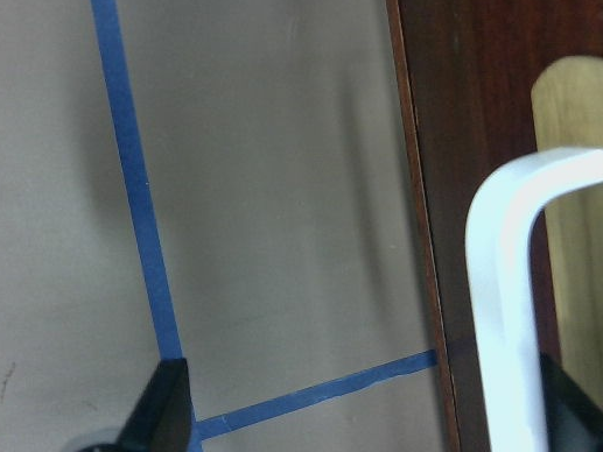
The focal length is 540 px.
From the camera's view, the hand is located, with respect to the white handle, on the left.
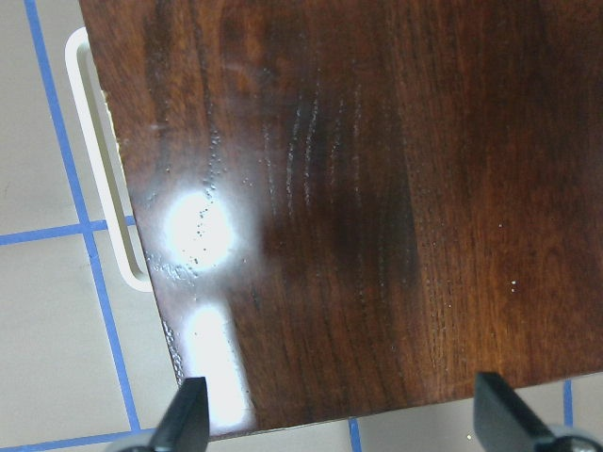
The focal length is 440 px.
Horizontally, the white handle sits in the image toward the left.
